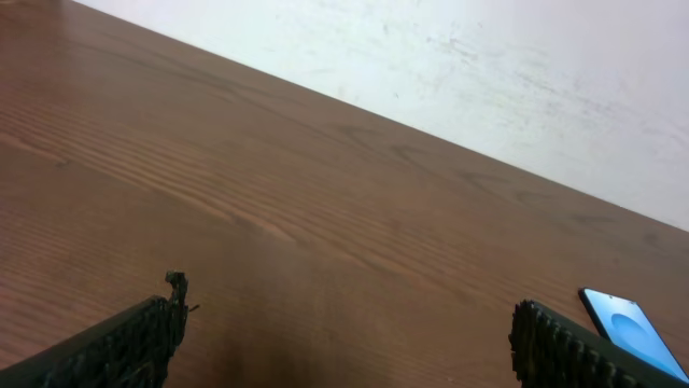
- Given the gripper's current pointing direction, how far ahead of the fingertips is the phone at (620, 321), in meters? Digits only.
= 0.197
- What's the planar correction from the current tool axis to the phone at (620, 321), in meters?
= right: 0.287, down: 0.207
